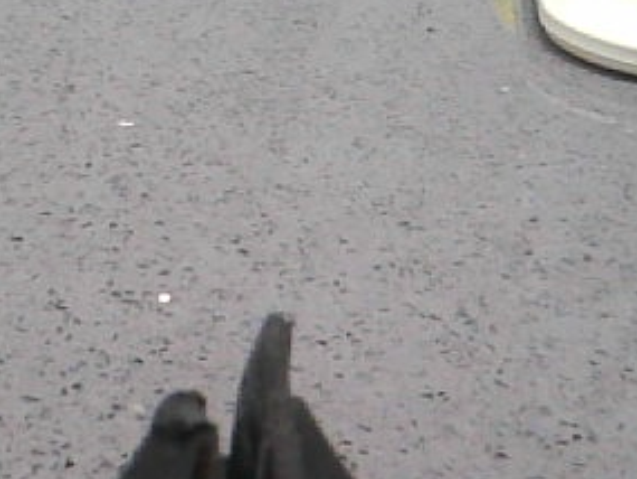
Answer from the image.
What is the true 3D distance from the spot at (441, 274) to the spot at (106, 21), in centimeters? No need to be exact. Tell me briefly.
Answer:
Going straight from the spot at (441, 274) to the spot at (106, 21) covers 17 cm.
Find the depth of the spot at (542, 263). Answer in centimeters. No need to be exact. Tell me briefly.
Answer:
The spot at (542, 263) lies at roughly 29 cm from the camera.
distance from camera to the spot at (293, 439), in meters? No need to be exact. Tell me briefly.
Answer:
The estimated depth of the spot at (293, 439) from the camera is 0.11 m.
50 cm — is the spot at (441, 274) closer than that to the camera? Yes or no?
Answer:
yes
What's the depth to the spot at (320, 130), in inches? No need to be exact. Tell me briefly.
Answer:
From where the picture was taken, the spot at (320, 130) is about 13 in away.
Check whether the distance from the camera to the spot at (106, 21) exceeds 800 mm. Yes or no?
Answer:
no
